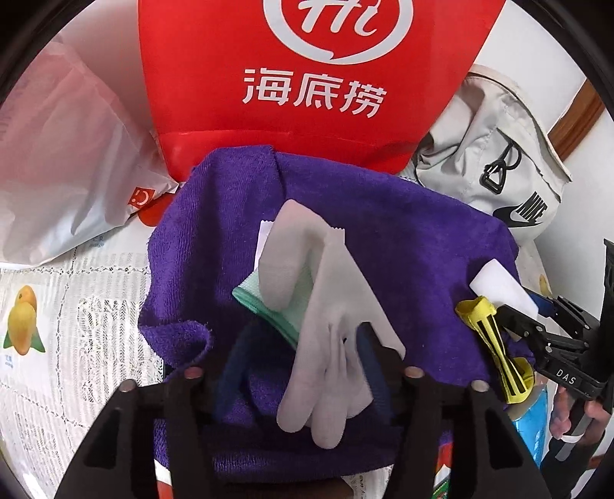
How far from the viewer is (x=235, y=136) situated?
0.486 ft

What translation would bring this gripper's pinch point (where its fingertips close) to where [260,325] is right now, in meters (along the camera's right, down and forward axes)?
(-0.026, 0.001, 0.008)

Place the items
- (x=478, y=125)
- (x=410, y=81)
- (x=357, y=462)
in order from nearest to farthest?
(x=357, y=462) < (x=410, y=81) < (x=478, y=125)

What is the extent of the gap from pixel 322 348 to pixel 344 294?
3.1 cm

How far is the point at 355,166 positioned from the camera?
17.5 centimetres

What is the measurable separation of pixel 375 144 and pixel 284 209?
0.371 ft

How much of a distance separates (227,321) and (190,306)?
0.03 meters

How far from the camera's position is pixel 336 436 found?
95 millimetres

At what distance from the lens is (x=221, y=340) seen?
0.407 ft

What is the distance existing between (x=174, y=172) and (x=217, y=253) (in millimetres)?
94

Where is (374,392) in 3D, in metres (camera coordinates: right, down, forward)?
(0.027, 0.047, 0.078)

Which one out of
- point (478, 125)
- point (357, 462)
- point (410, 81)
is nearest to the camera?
point (357, 462)

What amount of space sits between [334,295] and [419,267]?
11.7cm

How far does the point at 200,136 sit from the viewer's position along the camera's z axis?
0.14 m

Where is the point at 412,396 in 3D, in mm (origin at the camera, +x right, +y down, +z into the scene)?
(37, 44, 64)

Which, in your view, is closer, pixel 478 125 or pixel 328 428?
pixel 328 428

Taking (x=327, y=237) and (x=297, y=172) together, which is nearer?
(x=327, y=237)

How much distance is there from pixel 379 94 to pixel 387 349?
0.16 m

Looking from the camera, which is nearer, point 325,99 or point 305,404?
point 305,404

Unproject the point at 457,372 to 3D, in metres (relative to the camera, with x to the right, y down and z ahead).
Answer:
(0.131, 0.090, 0.154)

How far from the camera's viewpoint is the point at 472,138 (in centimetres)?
16.4

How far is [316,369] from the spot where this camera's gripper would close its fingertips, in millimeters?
32

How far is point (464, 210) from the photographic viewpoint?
20.3 centimetres

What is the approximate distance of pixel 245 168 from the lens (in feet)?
0.50

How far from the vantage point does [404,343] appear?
161 mm

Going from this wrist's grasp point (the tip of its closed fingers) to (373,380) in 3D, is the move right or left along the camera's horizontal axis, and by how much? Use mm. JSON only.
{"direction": "right", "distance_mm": 28}

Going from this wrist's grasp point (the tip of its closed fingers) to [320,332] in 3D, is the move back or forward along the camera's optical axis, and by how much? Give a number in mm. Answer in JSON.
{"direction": "back", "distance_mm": 22}
